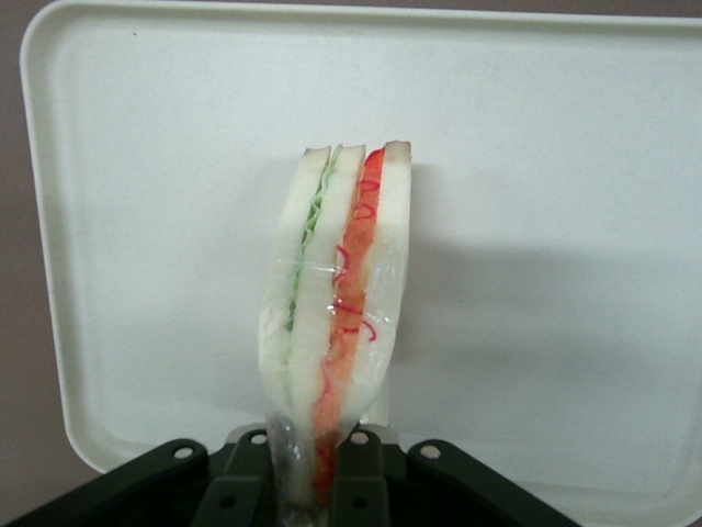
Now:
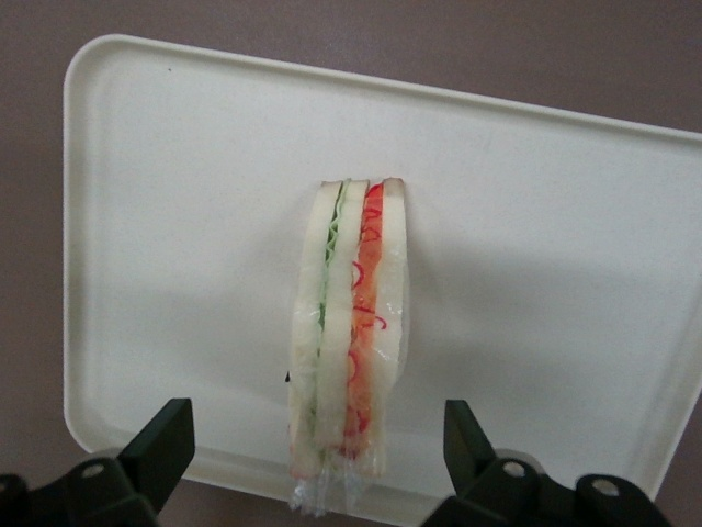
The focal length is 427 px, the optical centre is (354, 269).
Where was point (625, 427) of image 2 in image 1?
[688, 373]
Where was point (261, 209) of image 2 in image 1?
[253, 176]
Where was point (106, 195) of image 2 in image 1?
[83, 184]
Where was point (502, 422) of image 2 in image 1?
[548, 383]
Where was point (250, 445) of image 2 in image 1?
hidden
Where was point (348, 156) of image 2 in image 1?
[341, 104]
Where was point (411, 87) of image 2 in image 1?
[403, 14]
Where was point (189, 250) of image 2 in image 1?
[179, 234]
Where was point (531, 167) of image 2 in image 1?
[547, 89]
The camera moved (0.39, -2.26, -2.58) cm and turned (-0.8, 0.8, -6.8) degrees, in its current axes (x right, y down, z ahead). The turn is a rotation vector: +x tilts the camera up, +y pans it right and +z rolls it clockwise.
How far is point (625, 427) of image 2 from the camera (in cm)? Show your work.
In image 1: (688, 373)
Lens distortion: small
Corrected for the turn = (688, 373) rotated by (0.8, -0.8, 6.8) degrees = (663, 404)
Disparity in x = 663 − 625 = 38 px
Pixels from centre = 663 − 354 = 309 px
Depth = (focal length × move right − pixels from centre × move ahead) ÷ disparity = (427 × 0.39 − 309 × (-2.58)) ÷ 38 = (166.53 − (-797.22)) ÷ 38 = 963.75 ÷ 38 = 25.4 cm
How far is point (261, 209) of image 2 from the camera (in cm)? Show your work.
In image 1: (253, 176)
Lens distortion: small
Corrected for the turn = (253, 176) rotated by (0.8, -0.8, 6.8) degrees = (259, 158)
Disparity in y = 158 − 209 = -51 px
Pixels from centre = 158 − 269 = -111 px
Depth = (focal length × move down − pixels from centre × move ahead) ÷ disparity = (427 × (-2.26) − (-111) × (-2.58)) ÷ (-51) = (-965.02 − 286.38) ÷ (-51) = -1251.4 ÷ (-51) = 24.5 cm
